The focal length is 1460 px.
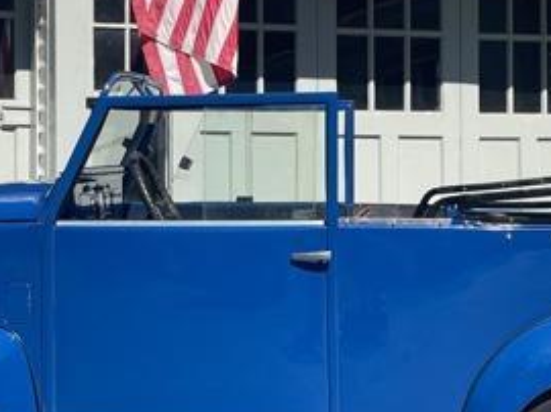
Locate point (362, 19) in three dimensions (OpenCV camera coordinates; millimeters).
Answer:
(599, -1290, 10068)

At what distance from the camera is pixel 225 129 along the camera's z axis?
5546mm

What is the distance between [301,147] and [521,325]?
1.05m

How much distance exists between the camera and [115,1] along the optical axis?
871 centimetres

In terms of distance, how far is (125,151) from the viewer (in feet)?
18.3

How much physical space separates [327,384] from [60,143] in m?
3.68

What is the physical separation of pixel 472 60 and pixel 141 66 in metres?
2.63

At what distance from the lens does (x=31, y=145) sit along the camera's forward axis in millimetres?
9247

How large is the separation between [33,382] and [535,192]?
2047 mm

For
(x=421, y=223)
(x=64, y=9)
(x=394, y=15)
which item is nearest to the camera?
(x=421, y=223)

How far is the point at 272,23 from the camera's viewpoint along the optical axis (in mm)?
9812

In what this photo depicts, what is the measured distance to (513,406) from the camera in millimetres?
5306

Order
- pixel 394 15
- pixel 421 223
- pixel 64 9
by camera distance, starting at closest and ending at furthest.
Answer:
pixel 421 223 < pixel 64 9 < pixel 394 15

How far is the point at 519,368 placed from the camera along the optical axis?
5315 mm

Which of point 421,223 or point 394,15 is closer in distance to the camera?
point 421,223

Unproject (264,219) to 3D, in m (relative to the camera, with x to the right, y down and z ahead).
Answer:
(-0.04, 0.05, 5.52)

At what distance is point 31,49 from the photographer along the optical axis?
9.26 meters

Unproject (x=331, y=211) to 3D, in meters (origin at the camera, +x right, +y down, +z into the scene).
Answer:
(0.21, 0.02, 5.38)

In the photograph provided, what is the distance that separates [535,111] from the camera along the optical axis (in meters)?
10.5

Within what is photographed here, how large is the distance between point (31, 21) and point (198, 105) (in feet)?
13.2

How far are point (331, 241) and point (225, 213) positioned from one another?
458 mm

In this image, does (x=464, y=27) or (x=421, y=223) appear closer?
(x=421, y=223)

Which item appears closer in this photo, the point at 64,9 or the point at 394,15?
the point at 64,9
